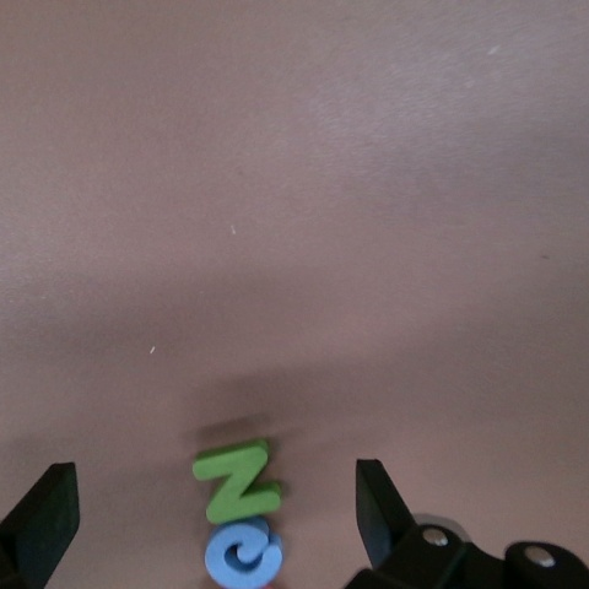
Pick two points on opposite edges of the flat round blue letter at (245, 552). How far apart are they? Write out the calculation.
Physical size ≈ 3.3 cm
Edges: (205, 552), (281, 552)
Size in the image = 281 - 205 = 76 px
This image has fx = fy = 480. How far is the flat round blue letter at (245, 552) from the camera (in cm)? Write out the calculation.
Distance = focal length * physical size / size in the image = 480 * 3.3 / 76 = 20.8 cm
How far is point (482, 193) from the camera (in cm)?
18.3
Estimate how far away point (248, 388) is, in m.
0.197
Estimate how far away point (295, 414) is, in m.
0.198
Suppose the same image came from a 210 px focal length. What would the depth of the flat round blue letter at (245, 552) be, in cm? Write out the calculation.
Distance = focal length * physical size / size in the image = 210 * 3.3 / 76 = 9.1 cm
